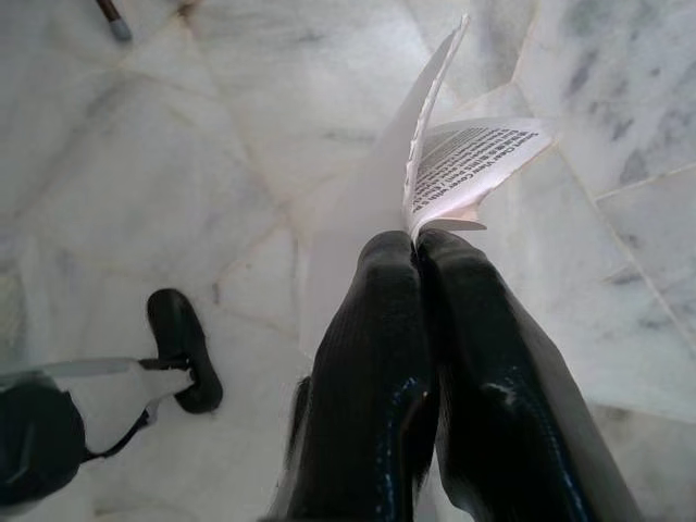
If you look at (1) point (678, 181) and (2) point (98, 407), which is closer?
(2) point (98, 407)

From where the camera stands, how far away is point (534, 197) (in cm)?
65.4

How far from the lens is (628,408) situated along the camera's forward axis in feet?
2.12

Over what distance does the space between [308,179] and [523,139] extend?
56.2cm

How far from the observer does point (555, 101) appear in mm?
647

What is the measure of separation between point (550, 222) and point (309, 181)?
36.1cm

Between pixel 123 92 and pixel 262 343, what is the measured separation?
0.45 metres

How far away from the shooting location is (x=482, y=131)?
14.3 cm

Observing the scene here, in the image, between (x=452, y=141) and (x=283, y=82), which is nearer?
(x=452, y=141)

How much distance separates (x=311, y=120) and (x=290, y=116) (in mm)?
32

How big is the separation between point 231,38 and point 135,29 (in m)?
0.16

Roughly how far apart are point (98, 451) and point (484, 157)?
0.42 m

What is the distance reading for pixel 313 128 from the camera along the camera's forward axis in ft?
2.22

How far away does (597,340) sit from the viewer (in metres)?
0.65

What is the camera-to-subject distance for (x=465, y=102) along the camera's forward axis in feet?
2.15

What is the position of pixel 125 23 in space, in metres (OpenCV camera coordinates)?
(-0.352, -0.367, 0.708)

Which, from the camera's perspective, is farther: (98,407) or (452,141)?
(98,407)

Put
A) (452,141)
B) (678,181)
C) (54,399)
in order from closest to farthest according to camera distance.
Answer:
(452,141) → (54,399) → (678,181)

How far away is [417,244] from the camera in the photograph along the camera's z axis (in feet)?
0.31

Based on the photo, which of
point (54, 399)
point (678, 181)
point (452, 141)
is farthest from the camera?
point (678, 181)

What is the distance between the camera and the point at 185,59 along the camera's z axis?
0.69 meters

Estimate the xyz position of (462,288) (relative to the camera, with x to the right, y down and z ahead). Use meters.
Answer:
(0.017, 0.005, 0.067)

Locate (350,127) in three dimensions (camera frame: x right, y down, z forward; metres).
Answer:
(0.004, -0.192, 0.672)
